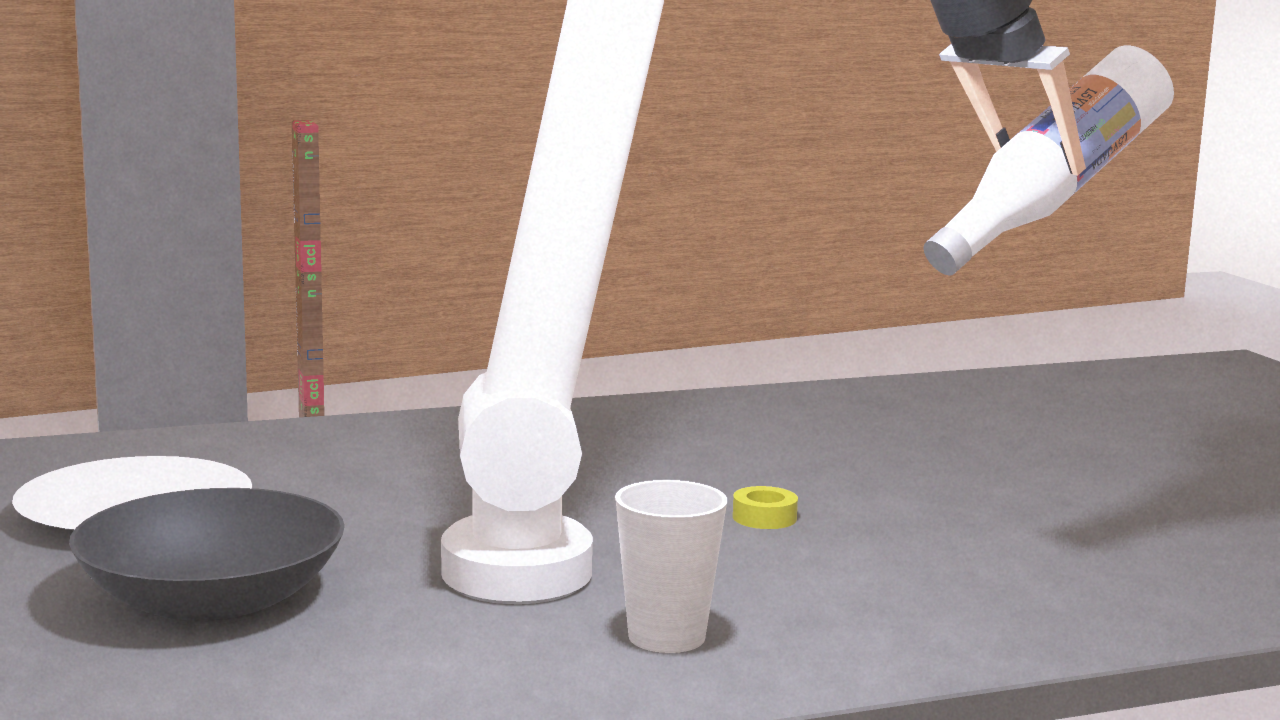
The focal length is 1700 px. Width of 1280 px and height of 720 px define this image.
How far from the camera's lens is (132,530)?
125.7cm

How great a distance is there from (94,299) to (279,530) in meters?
3.237

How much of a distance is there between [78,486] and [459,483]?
0.318 m

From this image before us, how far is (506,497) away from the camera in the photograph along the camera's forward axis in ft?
3.966

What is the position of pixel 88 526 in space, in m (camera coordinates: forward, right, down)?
(1.220, -0.396, 0.120)

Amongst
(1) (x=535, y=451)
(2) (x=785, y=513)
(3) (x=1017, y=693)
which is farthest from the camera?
(2) (x=785, y=513)

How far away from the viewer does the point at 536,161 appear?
1.188m

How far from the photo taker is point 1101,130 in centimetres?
122.8

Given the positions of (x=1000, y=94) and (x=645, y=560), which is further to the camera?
(x=1000, y=94)

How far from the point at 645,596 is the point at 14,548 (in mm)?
512

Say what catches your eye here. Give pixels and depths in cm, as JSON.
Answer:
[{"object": "bottle", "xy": [1040, 159], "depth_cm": 120.9}, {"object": "cup", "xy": [669, 560], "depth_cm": 112.5}]

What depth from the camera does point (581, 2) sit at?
1153 mm

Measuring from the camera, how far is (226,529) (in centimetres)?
128.9

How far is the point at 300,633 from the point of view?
116.5cm

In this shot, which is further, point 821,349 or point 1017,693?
point 821,349

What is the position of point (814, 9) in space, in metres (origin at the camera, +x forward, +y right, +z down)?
(5.576, 0.573, -1.151)

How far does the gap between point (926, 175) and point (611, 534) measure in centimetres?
475.6

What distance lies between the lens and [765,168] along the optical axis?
5632 mm
